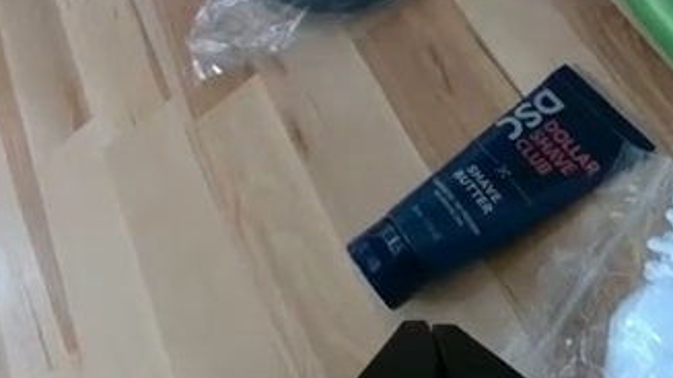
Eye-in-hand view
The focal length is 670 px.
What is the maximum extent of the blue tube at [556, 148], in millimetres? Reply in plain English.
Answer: The longest visible dimension of the blue tube at [556, 148] is 100 millimetres.
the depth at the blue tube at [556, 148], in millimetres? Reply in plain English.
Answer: In camera coordinates, the blue tube at [556, 148] has a depth of 224 millimetres.
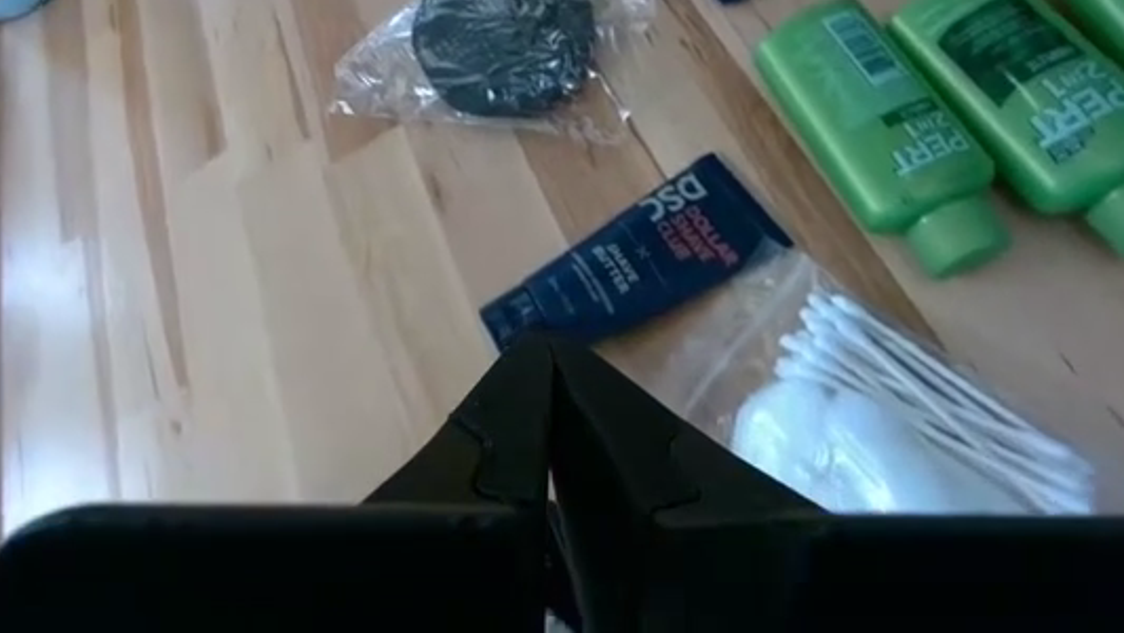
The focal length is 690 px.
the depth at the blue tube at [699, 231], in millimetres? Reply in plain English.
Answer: In camera coordinates, the blue tube at [699, 231] has a depth of 231 millimetres.
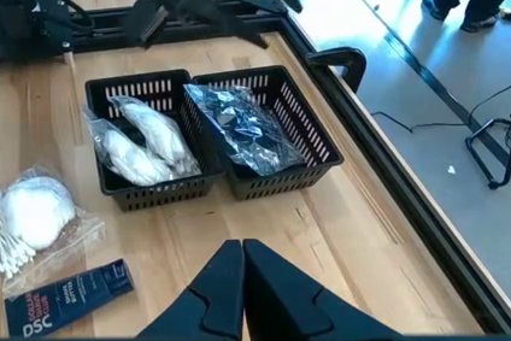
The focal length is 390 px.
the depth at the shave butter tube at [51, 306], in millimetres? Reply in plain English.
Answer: In camera coordinates, the shave butter tube at [51, 306] has a depth of 309 millimetres.
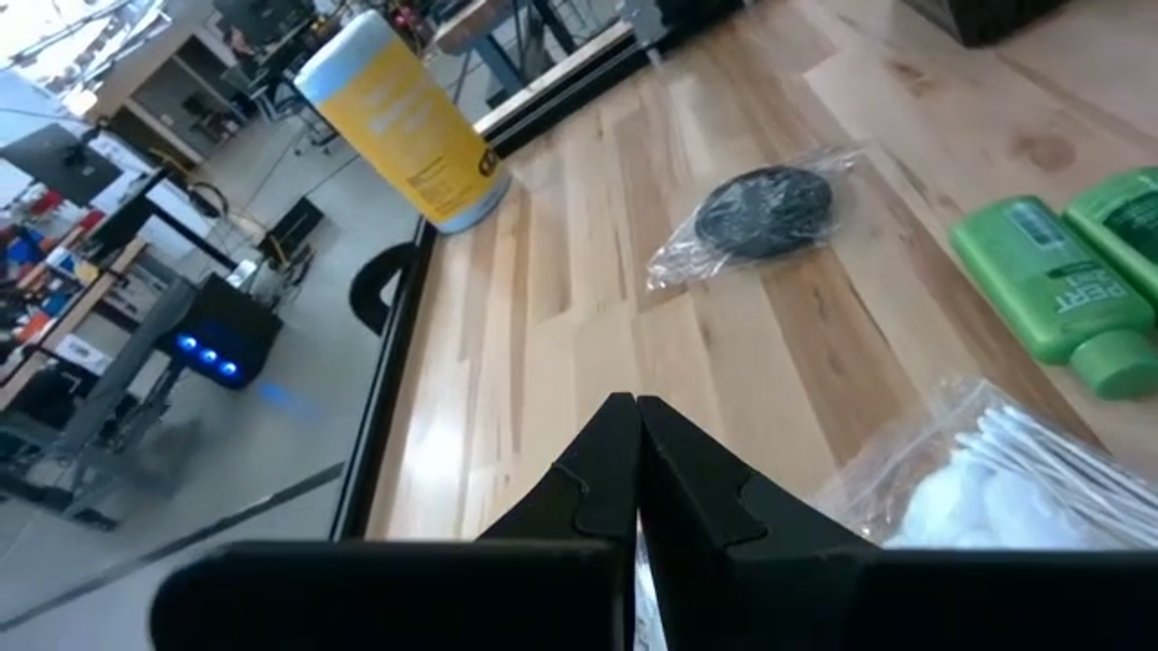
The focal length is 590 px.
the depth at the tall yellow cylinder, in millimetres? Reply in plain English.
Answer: In camera coordinates, the tall yellow cylinder has a depth of 539 millimetres.
